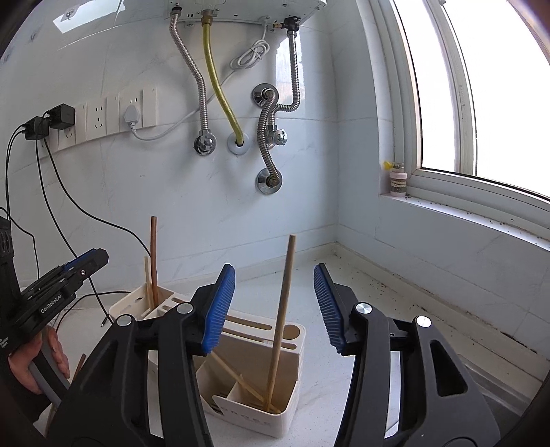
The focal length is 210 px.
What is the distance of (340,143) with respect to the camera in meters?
0.548

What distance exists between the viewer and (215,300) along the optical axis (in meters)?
0.085

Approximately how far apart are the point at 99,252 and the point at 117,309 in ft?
0.244

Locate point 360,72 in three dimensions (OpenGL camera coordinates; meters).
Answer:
(0.218, 0.364, -0.409)

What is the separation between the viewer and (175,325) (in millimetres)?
66

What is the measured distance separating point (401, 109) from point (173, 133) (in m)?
0.531

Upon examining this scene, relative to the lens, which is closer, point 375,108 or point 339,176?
point 375,108

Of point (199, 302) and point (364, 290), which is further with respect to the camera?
point (364, 290)

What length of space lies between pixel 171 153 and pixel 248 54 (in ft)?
0.907

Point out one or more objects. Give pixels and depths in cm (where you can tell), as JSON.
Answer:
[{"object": "small bottle", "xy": [399, 181], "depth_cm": 42.6}, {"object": "white slotted holder", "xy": [292, 389], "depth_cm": 15.0}, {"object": "light wooden chopstick", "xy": [285, 292]}, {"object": "brown chopstick", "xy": [154, 248]}]

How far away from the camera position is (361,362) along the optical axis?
1.98 inches

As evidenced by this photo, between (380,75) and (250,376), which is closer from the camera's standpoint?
(250,376)

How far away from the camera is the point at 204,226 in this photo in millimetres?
464

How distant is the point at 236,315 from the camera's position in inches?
7.35

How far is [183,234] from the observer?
44.9 cm

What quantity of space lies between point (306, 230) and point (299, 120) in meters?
0.296

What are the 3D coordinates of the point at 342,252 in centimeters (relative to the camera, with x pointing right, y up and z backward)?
(20.7, -10.6, -60.7)

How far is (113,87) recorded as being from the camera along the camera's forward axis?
28.9 cm
